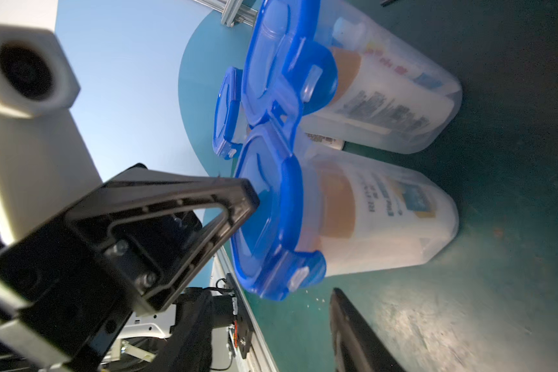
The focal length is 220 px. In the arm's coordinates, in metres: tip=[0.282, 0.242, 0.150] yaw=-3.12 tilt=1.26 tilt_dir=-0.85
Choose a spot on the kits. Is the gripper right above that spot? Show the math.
Kits: pixel (375, 208)
Where the gripper would land: (449, 292)
Error right in the picture ~ 0.017 m (as if seen from straight overhead; perspective puts the point's pixel left of the landing spot)
Error up in the picture ~ 0.044 m
Picture right, in the arm's axes = (cos(yaw), sin(yaw)) = (cos(-3.12), sin(-3.12)) = (-1.000, -0.022)
Picture up, in the arm's axes = (-sin(yaw), cos(yaw)) = (0.022, -1.000)
Move = error right * picture right + error up * picture up = 0.017 * (-1.000, -0.022) + 0.044 * (0.022, -1.000) = (-0.016, -0.044) m
New position = tip + move = (0.282, 0.242) + (-0.016, -0.044) = (0.266, 0.198) m
Distance to move = sqrt((-0.016)**2 + (-0.044)**2) = 0.047 m
Lined up (within 0.02 m)? 0.047 >= 0.02, so no
